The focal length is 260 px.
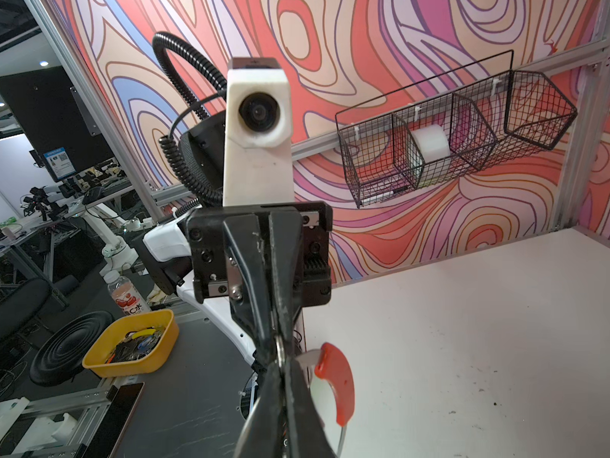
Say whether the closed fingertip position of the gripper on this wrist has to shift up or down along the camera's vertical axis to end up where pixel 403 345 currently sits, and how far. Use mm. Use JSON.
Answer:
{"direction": "down", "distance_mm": 180}

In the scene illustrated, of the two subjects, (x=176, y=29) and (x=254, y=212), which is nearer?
(x=254, y=212)

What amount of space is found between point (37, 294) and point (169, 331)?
1.00 metres

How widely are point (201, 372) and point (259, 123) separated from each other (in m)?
0.66

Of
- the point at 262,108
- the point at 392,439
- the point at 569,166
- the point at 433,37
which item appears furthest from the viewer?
the point at 569,166

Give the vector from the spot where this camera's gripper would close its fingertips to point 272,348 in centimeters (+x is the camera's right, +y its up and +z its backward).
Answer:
(-0.2, 0.7, -0.6)

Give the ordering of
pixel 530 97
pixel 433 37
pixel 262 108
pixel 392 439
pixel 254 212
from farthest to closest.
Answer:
pixel 530 97 → pixel 433 37 → pixel 392 439 → pixel 254 212 → pixel 262 108

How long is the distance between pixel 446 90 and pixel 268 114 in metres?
0.59

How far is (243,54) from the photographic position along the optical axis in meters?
0.52

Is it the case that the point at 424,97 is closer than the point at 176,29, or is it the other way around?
the point at 176,29

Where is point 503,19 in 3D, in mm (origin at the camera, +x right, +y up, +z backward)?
(383, 384, -546)

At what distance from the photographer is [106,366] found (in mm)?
613

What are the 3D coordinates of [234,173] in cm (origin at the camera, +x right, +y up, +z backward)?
(-4.7, 3.3, -16.2)

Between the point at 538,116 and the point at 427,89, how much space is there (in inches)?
10.24

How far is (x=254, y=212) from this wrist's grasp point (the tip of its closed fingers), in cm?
9.0

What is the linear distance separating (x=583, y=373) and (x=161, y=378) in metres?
0.84

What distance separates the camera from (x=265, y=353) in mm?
101

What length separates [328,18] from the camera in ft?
1.68

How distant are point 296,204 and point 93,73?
62.4 cm

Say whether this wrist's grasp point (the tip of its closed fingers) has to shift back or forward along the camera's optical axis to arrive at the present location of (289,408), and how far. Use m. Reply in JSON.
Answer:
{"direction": "back", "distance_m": 0.024}

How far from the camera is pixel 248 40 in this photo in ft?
1.68

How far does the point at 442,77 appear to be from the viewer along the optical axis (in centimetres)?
57.4

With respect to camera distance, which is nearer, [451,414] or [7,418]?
[451,414]

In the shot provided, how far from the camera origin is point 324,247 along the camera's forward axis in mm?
197

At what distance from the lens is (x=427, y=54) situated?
557mm

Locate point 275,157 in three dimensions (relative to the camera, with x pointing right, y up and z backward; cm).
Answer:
(-2.0, 4.2, -16.1)

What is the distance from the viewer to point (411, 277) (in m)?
0.72
